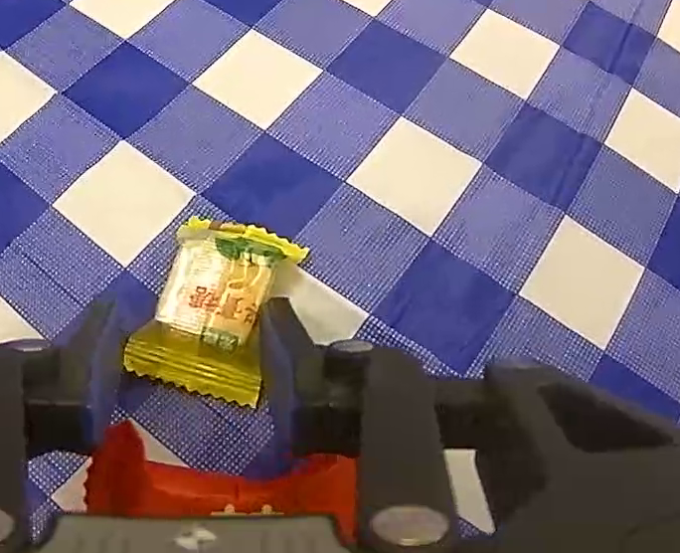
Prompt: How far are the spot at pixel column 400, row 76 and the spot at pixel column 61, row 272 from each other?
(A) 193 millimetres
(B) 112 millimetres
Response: (B)

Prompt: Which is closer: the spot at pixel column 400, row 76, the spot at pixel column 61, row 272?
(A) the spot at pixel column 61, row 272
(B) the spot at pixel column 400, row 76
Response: (A)

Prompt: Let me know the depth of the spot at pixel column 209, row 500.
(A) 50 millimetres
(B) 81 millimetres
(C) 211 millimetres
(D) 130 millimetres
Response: (D)

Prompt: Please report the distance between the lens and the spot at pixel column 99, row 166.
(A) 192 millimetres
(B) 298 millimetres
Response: (A)

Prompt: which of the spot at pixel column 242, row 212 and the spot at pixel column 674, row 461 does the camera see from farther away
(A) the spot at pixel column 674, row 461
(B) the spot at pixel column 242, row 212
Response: (B)

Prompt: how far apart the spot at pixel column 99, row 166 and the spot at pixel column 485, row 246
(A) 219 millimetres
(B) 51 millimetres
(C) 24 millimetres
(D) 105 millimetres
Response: (D)

